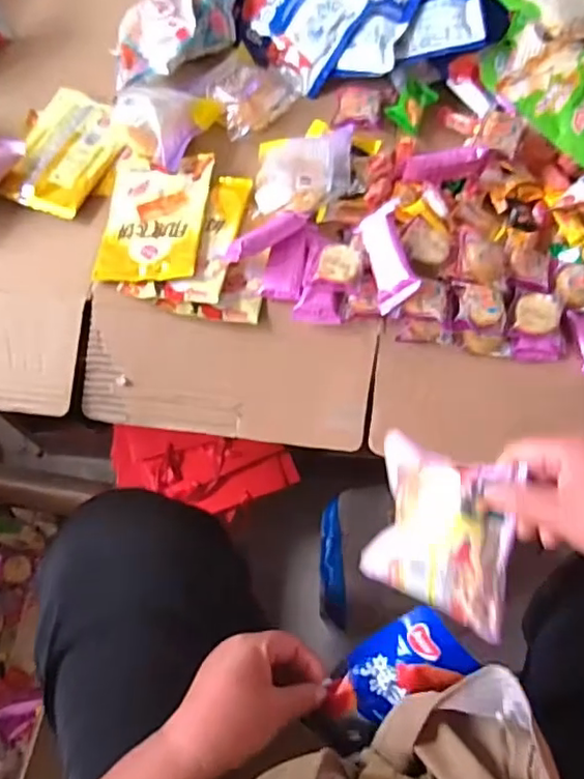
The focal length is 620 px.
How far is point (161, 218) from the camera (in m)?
0.616
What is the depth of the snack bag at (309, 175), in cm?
63.4
